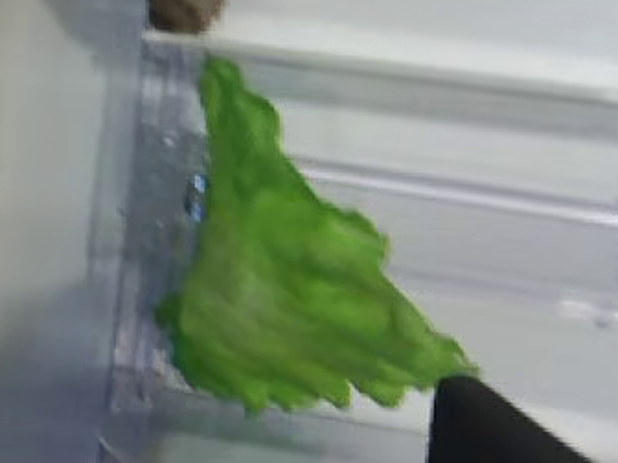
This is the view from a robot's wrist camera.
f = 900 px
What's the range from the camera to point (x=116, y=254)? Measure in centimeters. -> ~27.7 cm.
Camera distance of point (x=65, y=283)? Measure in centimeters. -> ~27.8 cm.
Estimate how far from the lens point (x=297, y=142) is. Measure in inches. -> ~10.9 in.
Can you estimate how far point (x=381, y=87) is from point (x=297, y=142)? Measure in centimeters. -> ~3.0 cm.
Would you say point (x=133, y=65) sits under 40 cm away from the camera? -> Yep.
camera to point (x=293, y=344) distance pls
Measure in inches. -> ~9.1 in.
